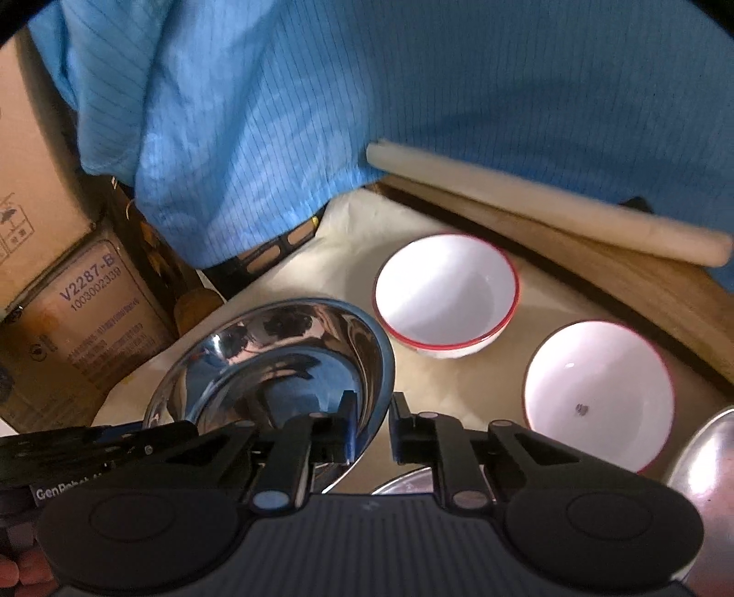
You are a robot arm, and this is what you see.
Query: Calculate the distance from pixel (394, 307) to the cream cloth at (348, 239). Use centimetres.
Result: 10.3 centimetres.
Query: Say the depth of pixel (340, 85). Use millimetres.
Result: 183 millimetres.
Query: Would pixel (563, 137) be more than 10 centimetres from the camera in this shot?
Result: Yes.
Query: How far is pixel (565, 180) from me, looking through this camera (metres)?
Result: 0.173 metres.
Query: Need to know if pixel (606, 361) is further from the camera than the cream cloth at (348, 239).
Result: No.
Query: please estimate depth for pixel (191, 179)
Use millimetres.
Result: 173 millimetres.
